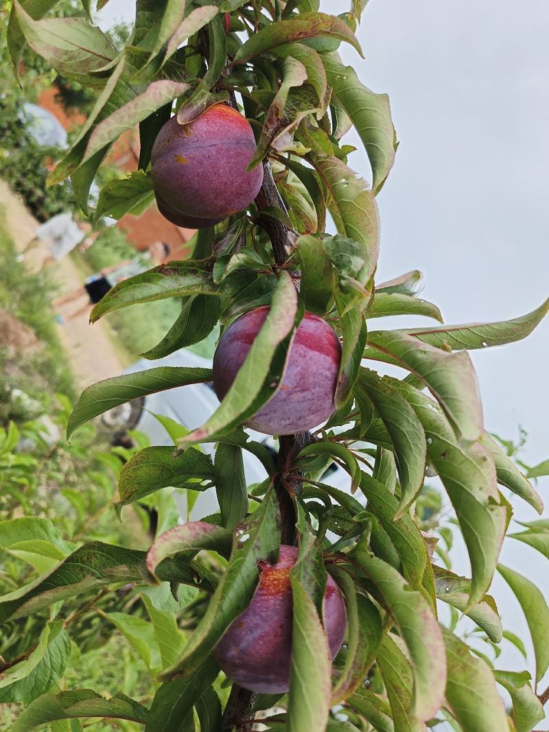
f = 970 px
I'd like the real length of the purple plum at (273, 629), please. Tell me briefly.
Best guess, 5.3 cm.
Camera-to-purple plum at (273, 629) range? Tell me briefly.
About 36.3 cm.
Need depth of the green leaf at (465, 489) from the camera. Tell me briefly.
About 36.3 cm from the camera.
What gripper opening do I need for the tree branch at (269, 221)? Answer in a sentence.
That'd be about 1.2 cm.
